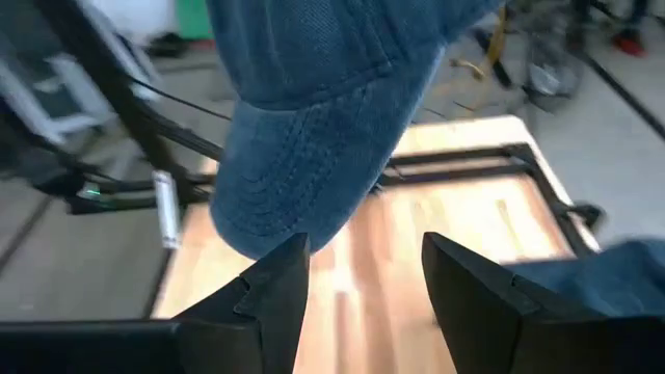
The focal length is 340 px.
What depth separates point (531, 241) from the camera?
596 mm

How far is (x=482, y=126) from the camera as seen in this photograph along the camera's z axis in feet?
2.636

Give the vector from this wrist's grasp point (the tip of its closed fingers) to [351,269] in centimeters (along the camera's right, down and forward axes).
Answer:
(1.2, 12.7, 49.3)

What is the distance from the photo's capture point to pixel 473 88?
94.81 inches

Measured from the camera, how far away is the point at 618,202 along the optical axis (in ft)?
5.373

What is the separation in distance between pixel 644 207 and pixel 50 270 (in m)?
3.006

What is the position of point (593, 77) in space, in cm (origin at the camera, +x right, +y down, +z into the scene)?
(177.7, -77.3, 232.7)

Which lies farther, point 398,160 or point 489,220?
point 398,160

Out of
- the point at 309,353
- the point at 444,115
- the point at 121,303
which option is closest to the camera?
the point at 309,353

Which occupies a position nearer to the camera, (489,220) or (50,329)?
(50,329)

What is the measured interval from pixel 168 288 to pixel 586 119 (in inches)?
94.61

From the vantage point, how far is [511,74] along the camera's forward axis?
8.057 feet

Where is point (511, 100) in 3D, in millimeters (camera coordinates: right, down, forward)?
(1161, -592, 2256)

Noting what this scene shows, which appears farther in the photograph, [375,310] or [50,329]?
[375,310]

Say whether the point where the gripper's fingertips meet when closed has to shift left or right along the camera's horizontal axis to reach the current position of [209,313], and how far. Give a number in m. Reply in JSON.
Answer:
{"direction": "left", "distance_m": 0.033}

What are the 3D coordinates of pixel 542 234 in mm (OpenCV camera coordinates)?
(367, 83, 603)

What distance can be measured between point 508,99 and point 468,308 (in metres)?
2.539

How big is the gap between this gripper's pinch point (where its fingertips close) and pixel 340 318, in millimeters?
479

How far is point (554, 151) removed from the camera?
1.908 metres

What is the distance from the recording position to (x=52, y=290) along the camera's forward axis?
1.663m

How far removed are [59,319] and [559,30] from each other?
3.018 metres

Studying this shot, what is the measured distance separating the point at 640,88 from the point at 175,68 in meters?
3.627

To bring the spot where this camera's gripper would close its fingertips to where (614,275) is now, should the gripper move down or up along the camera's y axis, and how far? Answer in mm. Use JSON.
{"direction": "down", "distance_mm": 60}

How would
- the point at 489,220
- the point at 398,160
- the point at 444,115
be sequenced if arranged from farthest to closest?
the point at 444,115, the point at 398,160, the point at 489,220

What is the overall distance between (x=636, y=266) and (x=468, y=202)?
0.377 metres

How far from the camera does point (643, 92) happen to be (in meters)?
2.154

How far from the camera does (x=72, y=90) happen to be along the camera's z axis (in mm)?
1609
